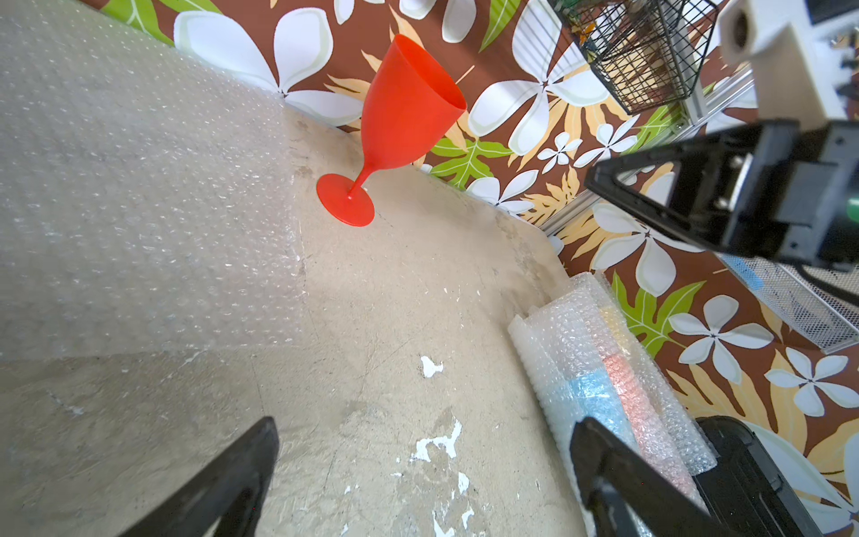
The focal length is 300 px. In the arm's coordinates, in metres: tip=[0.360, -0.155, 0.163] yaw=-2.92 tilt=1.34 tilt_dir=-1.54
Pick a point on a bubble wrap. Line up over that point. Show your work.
Bubble wrap: at (150, 247)
Spot straight below the gripper: (270, 509)
Error right in the image ≈ -0.129 m
Error up in the image ≈ 0.122 m
Image right, in the arm's axes = (cos(yaw), sin(yaw)) = (cos(-2.92), sin(-2.92)) = (-0.976, -0.220)
Image up, in the arm's axes = (-sin(yaw), cos(yaw)) = (0.220, -0.976)
Move = error right × image right + error up × image up = -0.129 × (-0.976, -0.220) + 0.122 × (0.220, -0.976) = (0.153, -0.091) m
Target = tip + move = (0.360, -0.155) + (0.153, -0.091) = (0.513, -0.246) m
Length of the move = √(0.153² + (-0.091)²) = 0.178 m
Lined up already (within 0.02 m)? 0.178 ≥ 0.02, so no
